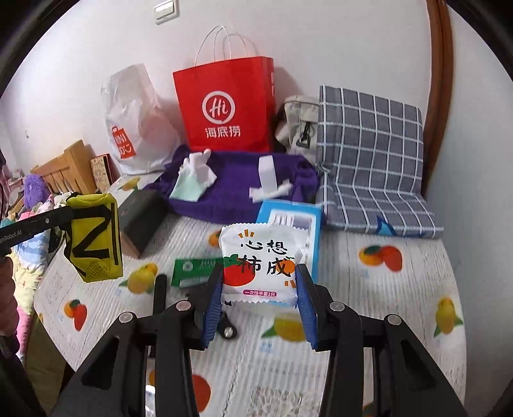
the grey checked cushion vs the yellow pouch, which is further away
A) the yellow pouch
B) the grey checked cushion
B
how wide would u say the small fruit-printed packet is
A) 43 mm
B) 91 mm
A
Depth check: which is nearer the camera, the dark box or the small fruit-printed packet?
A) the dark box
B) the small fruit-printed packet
B
